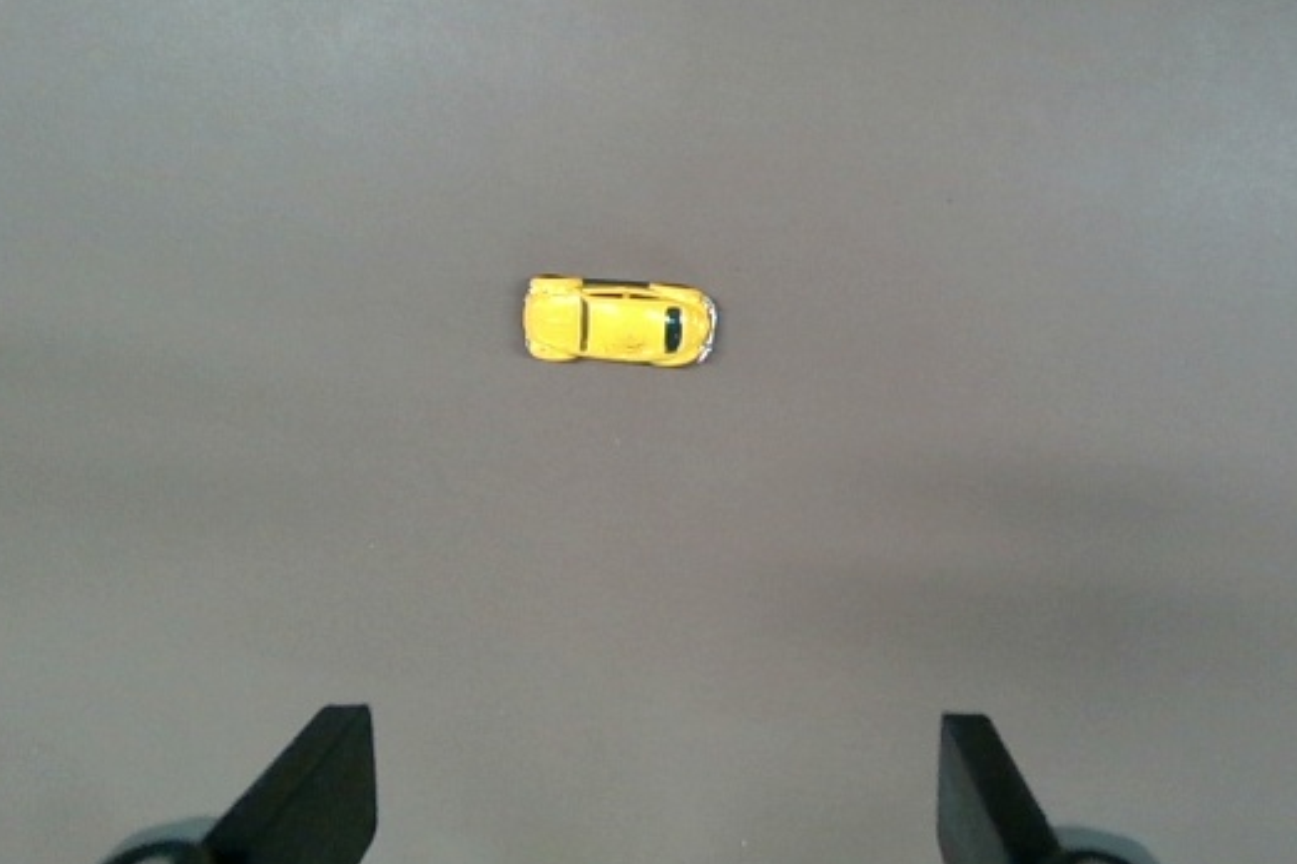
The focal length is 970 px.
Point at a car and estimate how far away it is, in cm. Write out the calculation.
Pixel: (621, 319)
Edges: (523, 317), (714, 326)
Size in pixels = √((714 - 523)² + (326 - 317)²) = 191 px
True size ≈ 10.8 cm
Depth = focal length × true size / size in pixels = 970 × 10.8 / 191 = 54.8 cm
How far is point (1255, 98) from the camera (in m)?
0.544
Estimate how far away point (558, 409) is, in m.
0.580
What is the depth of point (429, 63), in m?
0.538
